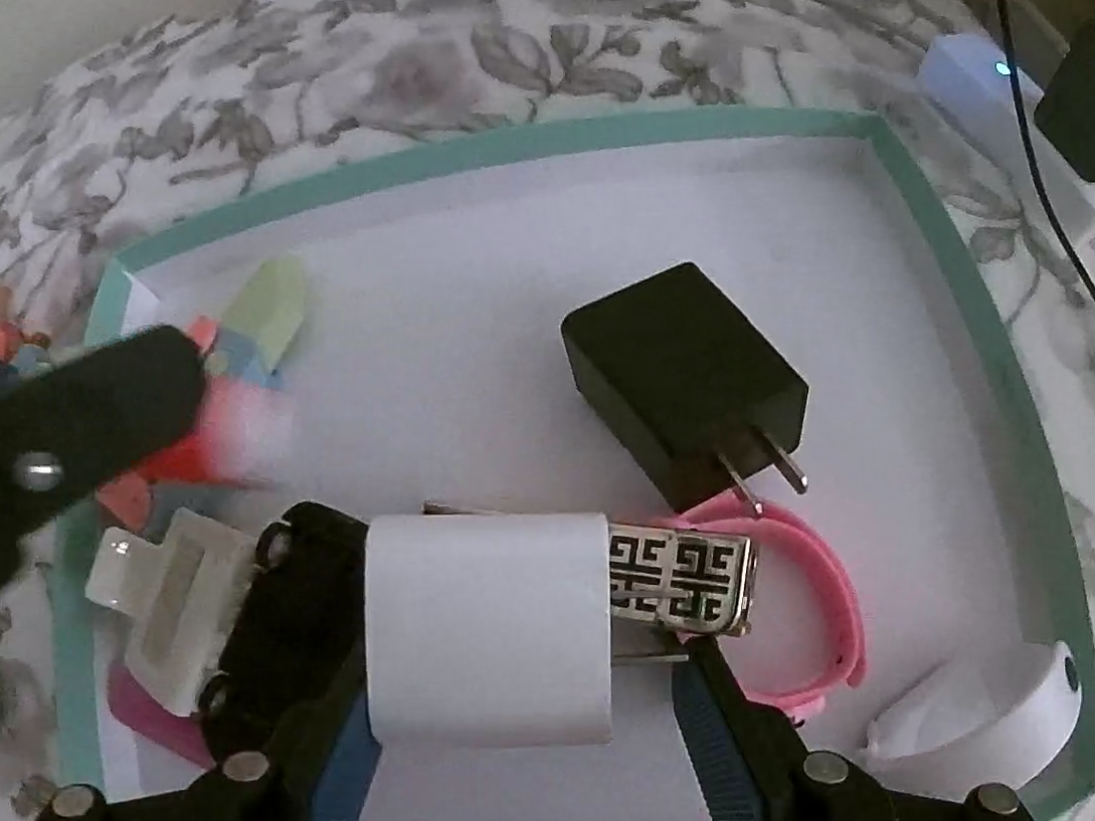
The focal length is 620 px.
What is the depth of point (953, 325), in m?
0.161
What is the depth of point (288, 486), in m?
0.178
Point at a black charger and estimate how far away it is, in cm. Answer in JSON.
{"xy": [682, 381], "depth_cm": 13.4}
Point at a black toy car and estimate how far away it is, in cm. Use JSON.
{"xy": [285, 632], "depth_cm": 13.9}
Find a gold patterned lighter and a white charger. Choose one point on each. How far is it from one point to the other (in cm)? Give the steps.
Gold patterned lighter: pixel (677, 587), depth ≈ 11.9 cm
White charger: pixel (486, 632), depth ≈ 9.9 cm
Offset in the image plane ≈ 3.7 cm
Depth offset = 11.9 - 9.9 = 2.0 cm
Distance = √(offset in the image plane² + depth offset²) = √(3.7² + 2.0²) = 4.2 cm
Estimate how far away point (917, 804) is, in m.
0.066
